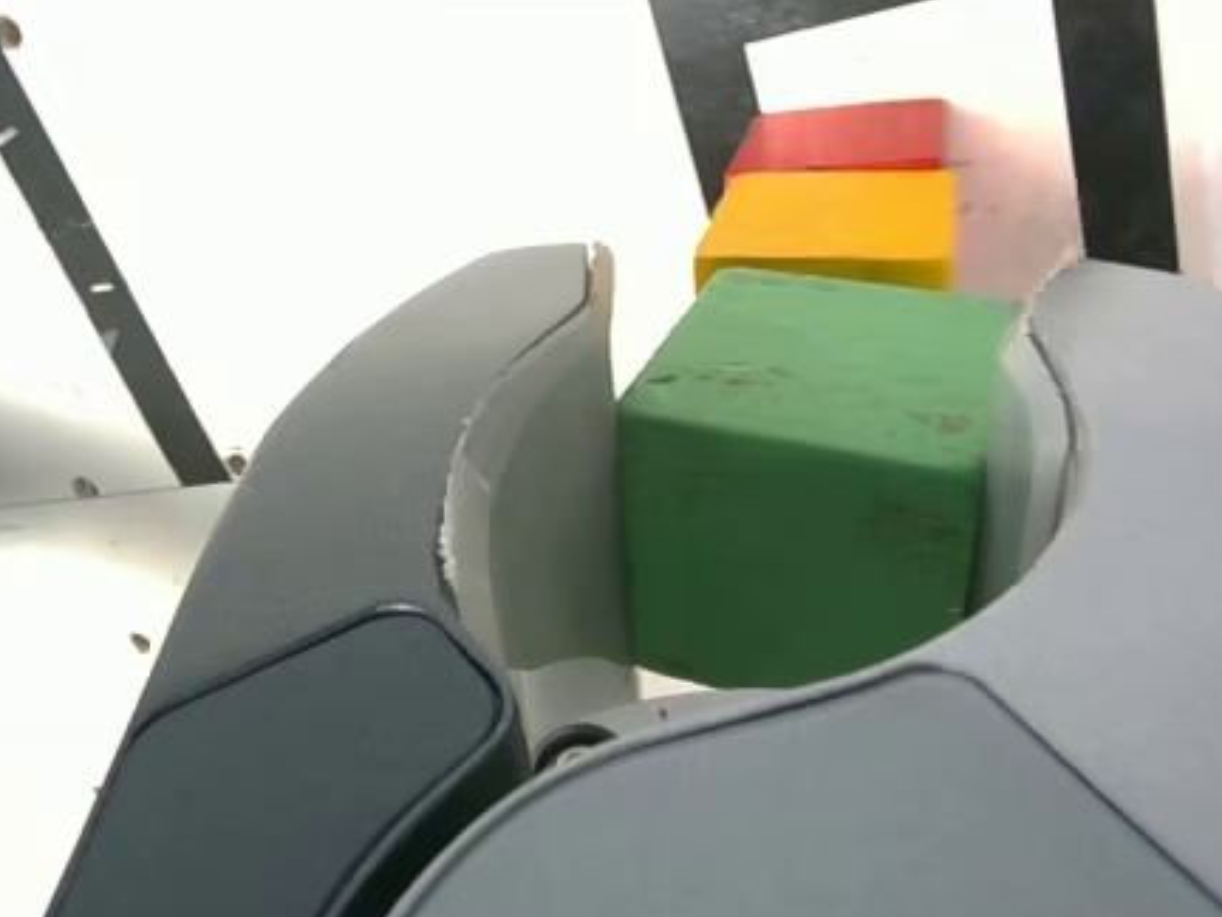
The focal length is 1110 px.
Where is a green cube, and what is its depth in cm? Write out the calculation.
Pixel: (804, 428)
Edge pixels: (621, 463), (980, 507)
Size in the image = √((980 - 621)² + (507 - 463)²) = 362 px
Actual size ≈ 3.6 cm
Distance = focal length · actual size / size in the image = 1110 · 3.6 / 362 = 11.0 cm
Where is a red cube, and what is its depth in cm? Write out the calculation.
Pixel: (898, 134)
Edge pixels: (743, 144), (944, 133)
Size in the image = √((944 - 743)² + (144 - 133)²) = 201 px
Actual size ≈ 4.0 cm
Distance = focal length · actual size / size in the image = 1110 · 4.0 / 201 = 22.1 cm
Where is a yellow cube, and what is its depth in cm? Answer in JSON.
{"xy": [847, 225], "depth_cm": 18.0}
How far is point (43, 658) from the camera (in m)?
0.41
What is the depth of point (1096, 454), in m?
0.07
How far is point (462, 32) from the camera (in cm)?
25.1
